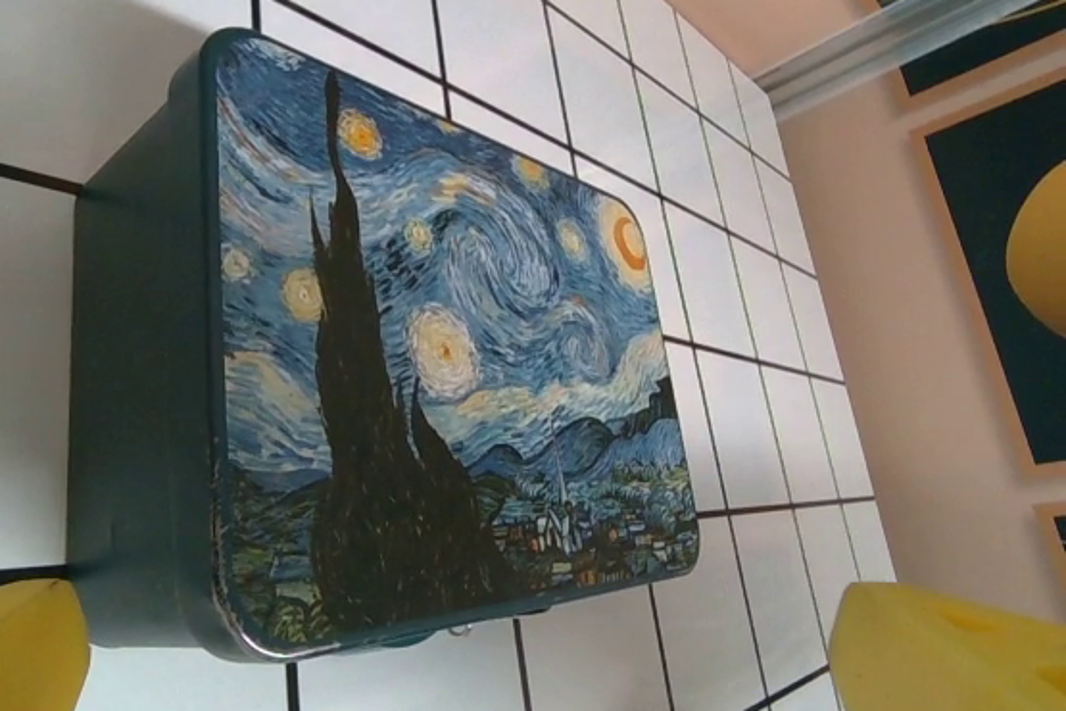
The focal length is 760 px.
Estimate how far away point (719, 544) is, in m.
0.415
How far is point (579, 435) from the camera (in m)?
0.210
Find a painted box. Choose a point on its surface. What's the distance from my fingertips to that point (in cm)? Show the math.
Where the fingertips would meet: pixel (459, 617), depth ≈ 9.4 cm
Painted box: pixel (413, 337), depth ≈ 17.4 cm
Ahead = object depth - fingertip depth = 17.4 - 9.4 = 8.0 cm
Right of the fingertips ≈ -0.9 cm
Down from the fingertips ≈ -3.5 cm
Total distance = √(ahead² + right² + down²) = √(8.0² + (-0.9)² + (-3.5)²) = 8.8 cm
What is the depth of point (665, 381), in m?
0.256
